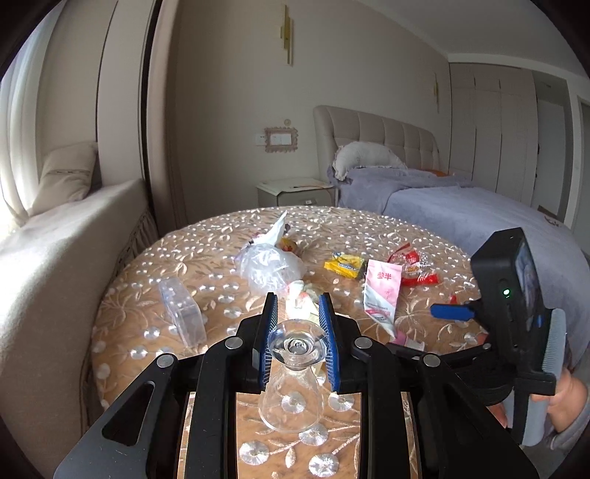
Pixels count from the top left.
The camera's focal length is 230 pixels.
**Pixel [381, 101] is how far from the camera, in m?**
I'd estimate 1.838 m.

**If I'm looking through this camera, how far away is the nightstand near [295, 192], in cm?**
142.6 cm from the camera.

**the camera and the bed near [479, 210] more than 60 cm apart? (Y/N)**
Y.

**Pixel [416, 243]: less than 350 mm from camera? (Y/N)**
N.

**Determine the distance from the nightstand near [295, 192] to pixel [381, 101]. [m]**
The distance is about 1.483 m.

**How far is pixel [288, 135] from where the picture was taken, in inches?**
I'd estimate 63.1 in.

